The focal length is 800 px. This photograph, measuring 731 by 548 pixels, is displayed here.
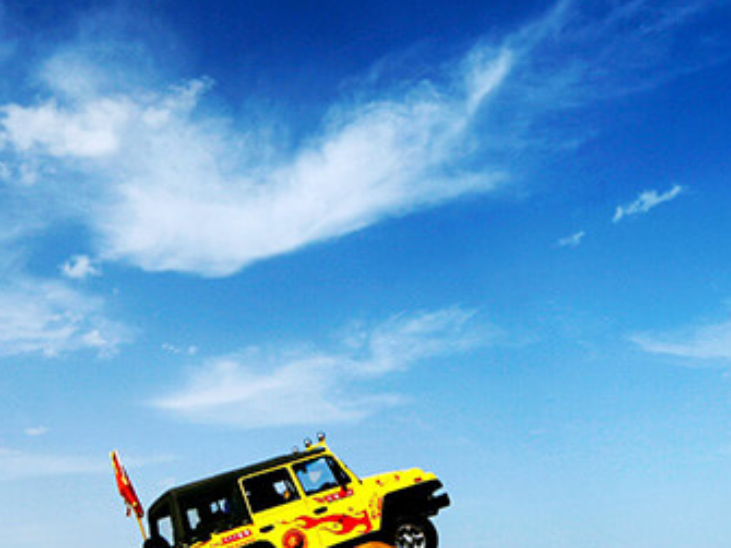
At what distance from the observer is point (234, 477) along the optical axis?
1303cm

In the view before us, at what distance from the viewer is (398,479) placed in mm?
13728

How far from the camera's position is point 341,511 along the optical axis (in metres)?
13.2

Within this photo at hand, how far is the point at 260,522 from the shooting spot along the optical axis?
42.0ft

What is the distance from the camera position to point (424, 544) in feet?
44.5
